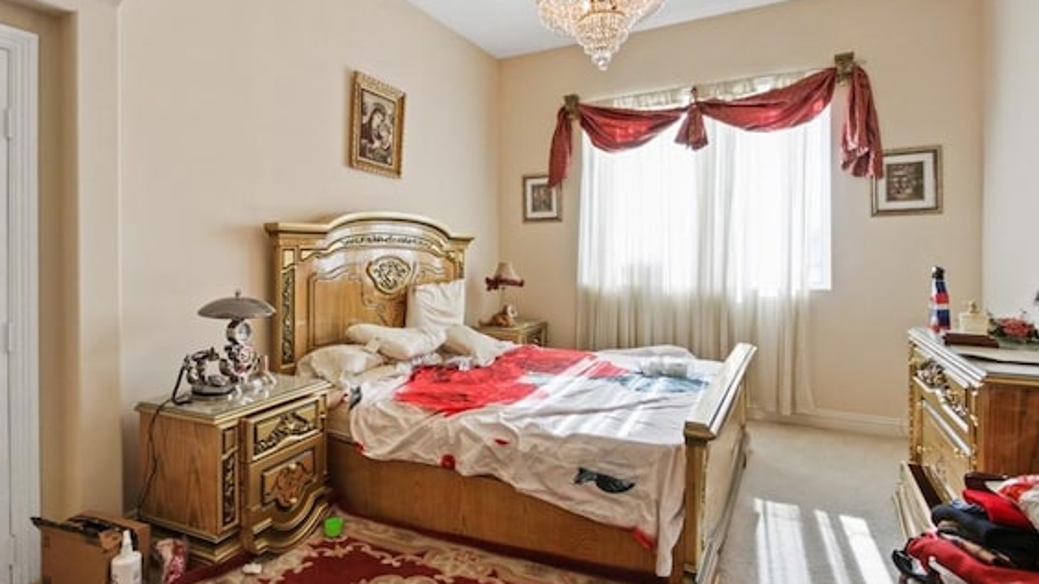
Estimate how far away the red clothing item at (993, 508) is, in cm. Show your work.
Endpoints: (970, 488), (1026, 528)
Physical span ≈ 15.6 cm
Span in pixels = √((1026 − 970)² + (528 − 488)²) = 69 px
Focal length ≈ 540 px
Distance from the camera = focal length × physical span / span in pixels = 540 × 15.6 / 69 = 122.1 cm
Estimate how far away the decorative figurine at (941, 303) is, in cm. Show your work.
Endpoints: (940, 266), (940, 333)
Physical span ≈ 31.0 cm
Span in pixels = 333 − 266 = 67 px
Distance from the camera = focal length × physical span / span in pixels = 540 × 31.0 / 67 = 249.9 cm
